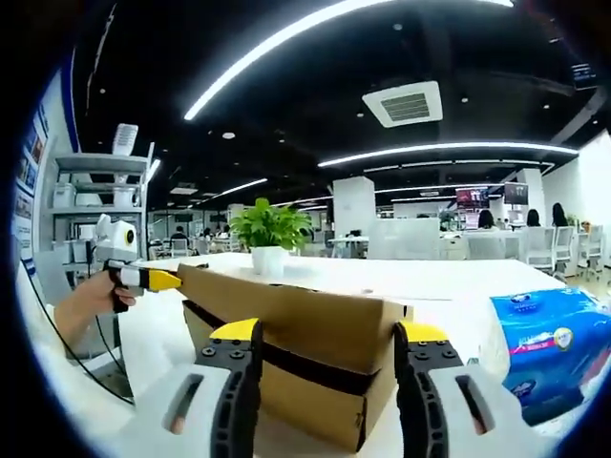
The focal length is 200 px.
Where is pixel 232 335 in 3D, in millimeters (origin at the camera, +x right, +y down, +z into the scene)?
(-45, 52, 85)

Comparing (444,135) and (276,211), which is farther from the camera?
(444,135)

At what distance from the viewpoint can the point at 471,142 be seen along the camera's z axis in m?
2.805

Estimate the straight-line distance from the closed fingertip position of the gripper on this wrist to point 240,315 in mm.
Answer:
73

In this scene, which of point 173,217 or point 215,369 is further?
point 173,217

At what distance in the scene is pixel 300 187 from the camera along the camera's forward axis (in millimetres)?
5318

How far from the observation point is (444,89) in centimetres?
168.9

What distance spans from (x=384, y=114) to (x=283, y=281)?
8.536ft

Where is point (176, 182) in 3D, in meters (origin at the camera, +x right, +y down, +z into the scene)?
(-3.961, -1.350, 4.279)

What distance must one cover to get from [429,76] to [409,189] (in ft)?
12.221

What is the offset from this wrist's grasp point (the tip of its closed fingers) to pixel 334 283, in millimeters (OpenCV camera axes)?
(33, 125, 562)

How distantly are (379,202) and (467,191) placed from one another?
108.41 inches

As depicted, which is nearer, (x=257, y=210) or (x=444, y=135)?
(x=257, y=210)

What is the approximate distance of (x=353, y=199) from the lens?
203.81 inches

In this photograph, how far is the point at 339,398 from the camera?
0.296 feet

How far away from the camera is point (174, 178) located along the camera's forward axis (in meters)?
4.080

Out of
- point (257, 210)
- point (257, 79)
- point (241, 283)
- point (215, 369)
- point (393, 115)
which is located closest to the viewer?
point (215, 369)

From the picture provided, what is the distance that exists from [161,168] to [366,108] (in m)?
4.442

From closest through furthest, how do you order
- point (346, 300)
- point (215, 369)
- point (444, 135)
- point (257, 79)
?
point (215, 369) → point (346, 300) → point (257, 79) → point (444, 135)

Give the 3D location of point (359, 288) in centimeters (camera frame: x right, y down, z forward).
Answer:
(11.8, 17.8, 61.2)

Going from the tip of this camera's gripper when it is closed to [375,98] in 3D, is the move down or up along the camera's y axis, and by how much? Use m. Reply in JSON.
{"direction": "up", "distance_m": 1.665}

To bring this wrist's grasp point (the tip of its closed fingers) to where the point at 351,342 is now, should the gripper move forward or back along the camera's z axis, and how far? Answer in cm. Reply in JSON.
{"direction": "back", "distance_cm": 3.9}

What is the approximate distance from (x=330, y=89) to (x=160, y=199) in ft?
18.076

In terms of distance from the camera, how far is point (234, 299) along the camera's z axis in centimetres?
14.1

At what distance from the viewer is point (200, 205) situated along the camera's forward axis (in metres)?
5.055

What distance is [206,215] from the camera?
5063 millimetres

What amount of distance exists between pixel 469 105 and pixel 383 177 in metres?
3.460
